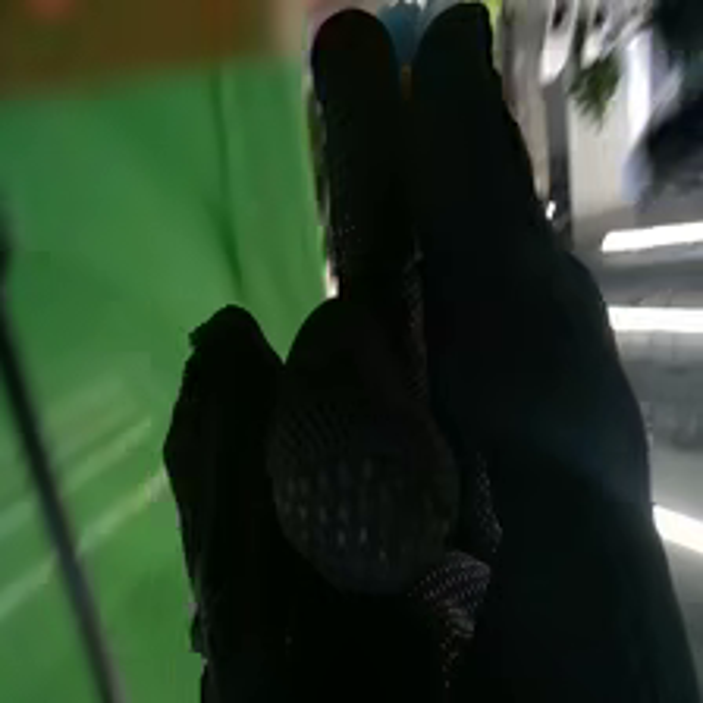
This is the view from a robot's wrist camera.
Along the camera's viewing axis, how much farther is pixel (280, 293) than pixel (177, 318)?
Answer: 0.7 ft
Tell me the distance between pixel (280, 293) and pixel (243, 233).
Answer: 0.6 ft
What is the distance between pixel (180, 196) and pixel (309, 202), measured point to point?
Answer: 1.5 ft
